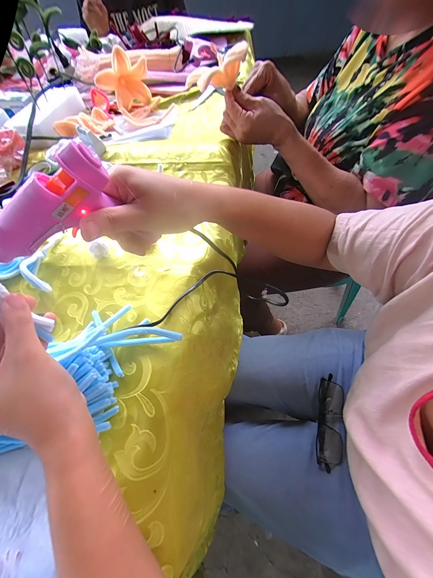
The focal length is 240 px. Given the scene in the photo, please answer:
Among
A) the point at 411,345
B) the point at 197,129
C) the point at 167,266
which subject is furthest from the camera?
the point at 197,129

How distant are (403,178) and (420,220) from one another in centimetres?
26.3

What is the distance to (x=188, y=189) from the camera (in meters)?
0.201

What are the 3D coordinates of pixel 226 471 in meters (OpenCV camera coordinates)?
(0.018, 0.312, 0.412)

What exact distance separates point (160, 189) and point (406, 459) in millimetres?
317

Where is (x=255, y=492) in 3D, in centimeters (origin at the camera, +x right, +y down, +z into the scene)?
(6.2, 32.5, 38.4)

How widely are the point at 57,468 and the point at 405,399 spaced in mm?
291

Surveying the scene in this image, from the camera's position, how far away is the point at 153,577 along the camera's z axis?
0.174 metres

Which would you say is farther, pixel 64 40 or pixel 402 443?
pixel 64 40

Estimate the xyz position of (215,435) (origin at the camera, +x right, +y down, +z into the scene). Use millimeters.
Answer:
(-1, 234, 385)

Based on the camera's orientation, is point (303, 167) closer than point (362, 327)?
Yes

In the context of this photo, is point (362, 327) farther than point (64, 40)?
Yes

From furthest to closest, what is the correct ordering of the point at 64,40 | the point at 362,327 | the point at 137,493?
the point at 362,327 > the point at 64,40 > the point at 137,493

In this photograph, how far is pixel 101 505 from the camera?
6.71 inches

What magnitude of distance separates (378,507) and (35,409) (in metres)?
0.314

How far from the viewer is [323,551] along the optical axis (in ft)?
1.181

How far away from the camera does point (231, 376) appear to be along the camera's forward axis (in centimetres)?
42.0

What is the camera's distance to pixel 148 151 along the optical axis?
466 millimetres

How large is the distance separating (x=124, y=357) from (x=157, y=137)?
45.5 centimetres

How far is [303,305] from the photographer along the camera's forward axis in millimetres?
1108

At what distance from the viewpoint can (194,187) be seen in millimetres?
204

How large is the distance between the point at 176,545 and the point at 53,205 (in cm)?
30.2

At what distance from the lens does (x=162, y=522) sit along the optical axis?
0.215 metres
